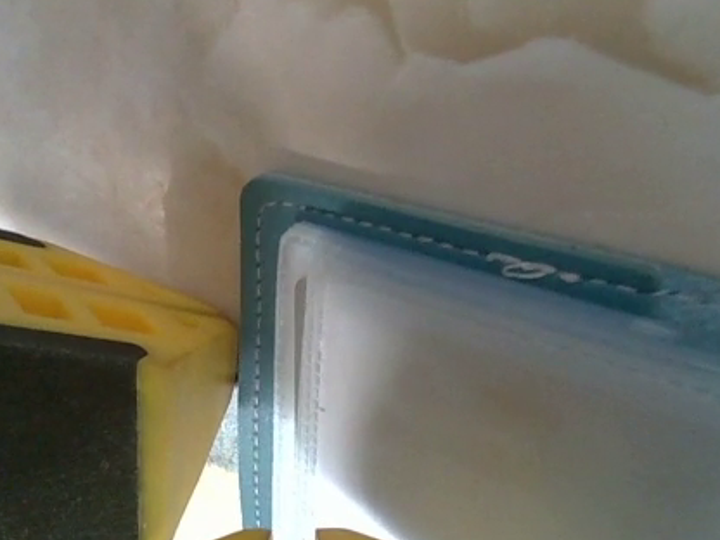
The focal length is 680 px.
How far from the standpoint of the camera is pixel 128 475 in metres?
0.085

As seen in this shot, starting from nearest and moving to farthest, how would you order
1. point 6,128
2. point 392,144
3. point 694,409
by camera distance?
point 694,409
point 392,144
point 6,128

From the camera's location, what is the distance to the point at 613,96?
7.7 cm

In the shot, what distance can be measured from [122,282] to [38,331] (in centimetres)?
3.6

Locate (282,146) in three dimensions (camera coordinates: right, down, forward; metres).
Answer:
(-0.012, -0.018, 0.101)

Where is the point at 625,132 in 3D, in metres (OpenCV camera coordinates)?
(0.028, -0.015, 0.077)

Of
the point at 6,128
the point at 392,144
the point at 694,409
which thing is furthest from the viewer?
the point at 6,128

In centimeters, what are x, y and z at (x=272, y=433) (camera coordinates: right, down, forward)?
(-1.5, 2.8, 11.3)

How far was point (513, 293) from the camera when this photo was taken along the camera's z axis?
8.3cm

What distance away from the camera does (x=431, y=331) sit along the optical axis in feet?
0.277

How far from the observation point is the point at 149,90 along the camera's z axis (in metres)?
0.111

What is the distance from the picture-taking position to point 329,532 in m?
0.086

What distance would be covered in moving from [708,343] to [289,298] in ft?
0.176

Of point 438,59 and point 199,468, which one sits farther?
point 199,468

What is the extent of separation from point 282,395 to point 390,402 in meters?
0.024

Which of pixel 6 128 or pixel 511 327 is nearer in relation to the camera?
pixel 511 327

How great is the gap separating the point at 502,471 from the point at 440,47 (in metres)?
0.052

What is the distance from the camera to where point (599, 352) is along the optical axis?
0.250 ft

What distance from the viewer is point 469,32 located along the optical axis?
8.2 cm

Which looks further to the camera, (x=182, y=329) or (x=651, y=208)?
(x=182, y=329)

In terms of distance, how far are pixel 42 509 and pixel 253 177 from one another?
0.056 meters

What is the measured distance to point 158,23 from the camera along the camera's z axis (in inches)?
4.15

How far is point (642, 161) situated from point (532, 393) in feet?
0.092
